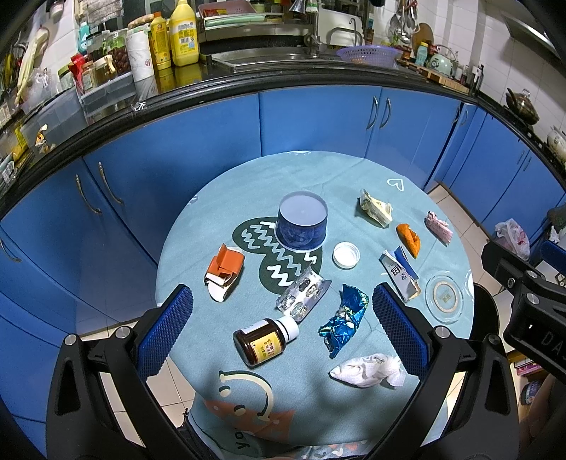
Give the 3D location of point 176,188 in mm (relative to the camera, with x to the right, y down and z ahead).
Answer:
(-236, -89, 443)

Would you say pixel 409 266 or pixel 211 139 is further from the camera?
pixel 211 139

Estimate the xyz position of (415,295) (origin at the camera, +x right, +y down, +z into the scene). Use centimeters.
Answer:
(20.1, 10.3, 27.3)

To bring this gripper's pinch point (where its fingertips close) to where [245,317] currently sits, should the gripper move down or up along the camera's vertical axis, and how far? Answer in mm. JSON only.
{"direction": "down", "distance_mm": 81}

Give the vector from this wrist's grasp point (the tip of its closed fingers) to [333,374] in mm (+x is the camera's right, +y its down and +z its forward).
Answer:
(60, 136, 77)

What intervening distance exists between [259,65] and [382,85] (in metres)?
0.35

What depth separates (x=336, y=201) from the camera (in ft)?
1.30

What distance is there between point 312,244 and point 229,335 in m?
0.17

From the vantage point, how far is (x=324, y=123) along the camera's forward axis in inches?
19.95

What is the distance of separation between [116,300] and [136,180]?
1.781 feet

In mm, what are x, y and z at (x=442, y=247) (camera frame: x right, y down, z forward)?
(299, 37, 328)

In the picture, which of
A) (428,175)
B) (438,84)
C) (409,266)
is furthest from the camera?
(428,175)

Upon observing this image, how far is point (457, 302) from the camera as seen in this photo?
0.26m

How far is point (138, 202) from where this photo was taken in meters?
0.41

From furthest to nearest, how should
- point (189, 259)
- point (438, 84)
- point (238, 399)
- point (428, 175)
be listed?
point (428, 175) → point (438, 84) → point (189, 259) → point (238, 399)

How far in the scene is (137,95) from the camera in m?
0.32

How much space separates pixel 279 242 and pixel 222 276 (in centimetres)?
10.5

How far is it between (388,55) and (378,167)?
54.1cm

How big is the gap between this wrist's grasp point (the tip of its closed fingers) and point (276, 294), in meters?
0.16

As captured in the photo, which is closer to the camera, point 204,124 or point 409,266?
point 409,266

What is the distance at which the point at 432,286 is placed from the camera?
0.28 metres

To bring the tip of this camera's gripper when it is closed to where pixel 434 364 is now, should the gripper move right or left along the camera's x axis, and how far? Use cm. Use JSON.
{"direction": "right", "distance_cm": 5.0}

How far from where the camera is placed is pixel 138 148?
331 millimetres

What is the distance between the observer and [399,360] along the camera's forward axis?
0.689 feet

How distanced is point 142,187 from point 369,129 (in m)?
0.64

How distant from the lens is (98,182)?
0.32 metres

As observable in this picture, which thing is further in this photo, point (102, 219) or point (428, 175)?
point (428, 175)
